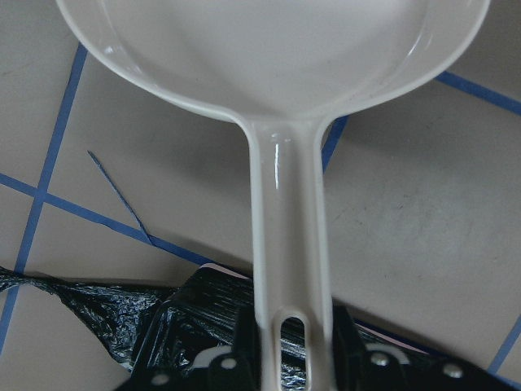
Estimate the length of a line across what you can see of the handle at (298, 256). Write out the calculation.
Real span ≈ 2.8 cm
Edges: (254, 258), (326, 255)
Span in pixels = √((326 − 254)² + (258 − 255)²) = 72 px
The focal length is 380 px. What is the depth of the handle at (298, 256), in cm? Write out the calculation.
Distance from the camera = focal length × real span ÷ span in pixels = 380 × 2.8 ÷ 72 = 14.8 cm
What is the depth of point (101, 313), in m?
0.371
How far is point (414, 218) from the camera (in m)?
0.347
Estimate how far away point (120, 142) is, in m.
0.352
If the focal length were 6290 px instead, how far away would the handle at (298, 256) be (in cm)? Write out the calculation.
Distance from the camera = focal length × real span ÷ span in pixels = 6290 × 2.8 ÷ 72 = 244.6 cm
